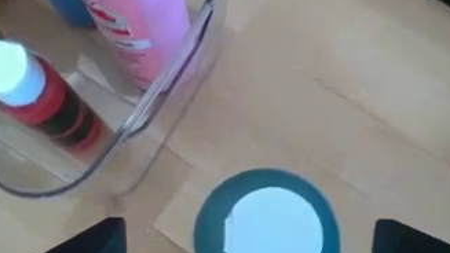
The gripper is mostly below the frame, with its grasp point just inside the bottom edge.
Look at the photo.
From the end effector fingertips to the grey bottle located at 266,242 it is 1.5 centimetres.
